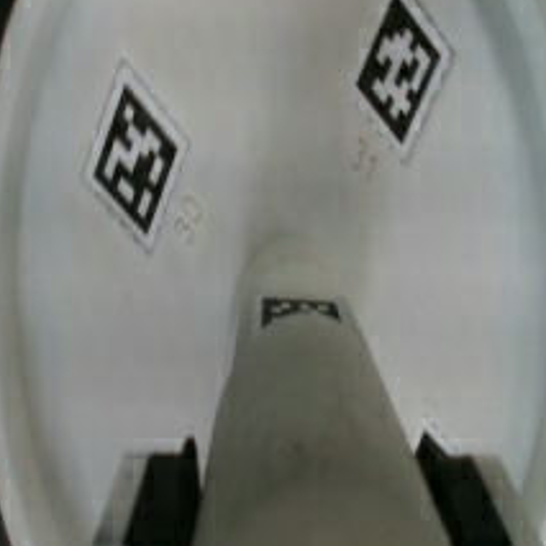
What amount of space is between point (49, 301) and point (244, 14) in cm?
8.4

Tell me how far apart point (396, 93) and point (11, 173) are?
0.406 ft

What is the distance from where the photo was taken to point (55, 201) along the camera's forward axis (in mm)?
133

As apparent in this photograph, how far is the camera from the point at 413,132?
0.436 ft

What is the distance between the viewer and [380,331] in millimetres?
141

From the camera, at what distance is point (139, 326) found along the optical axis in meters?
0.140

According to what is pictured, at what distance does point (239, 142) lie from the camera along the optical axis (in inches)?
5.23

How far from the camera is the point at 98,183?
134 mm

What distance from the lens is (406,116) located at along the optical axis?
0.434 ft

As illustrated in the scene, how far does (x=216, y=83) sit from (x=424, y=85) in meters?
0.067

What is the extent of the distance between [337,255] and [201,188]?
0.156ft

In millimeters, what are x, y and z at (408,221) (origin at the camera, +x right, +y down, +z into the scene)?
(46, -10, 136)

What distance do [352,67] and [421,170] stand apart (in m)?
0.030

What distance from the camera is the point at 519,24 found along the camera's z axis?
12.6 centimetres

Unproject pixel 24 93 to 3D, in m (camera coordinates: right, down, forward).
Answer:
(-0.077, -0.031, 0.128)

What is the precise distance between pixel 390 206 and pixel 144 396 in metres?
0.093

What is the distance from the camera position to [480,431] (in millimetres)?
144

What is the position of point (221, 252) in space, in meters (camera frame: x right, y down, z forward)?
(-0.017, -0.004, 0.137)
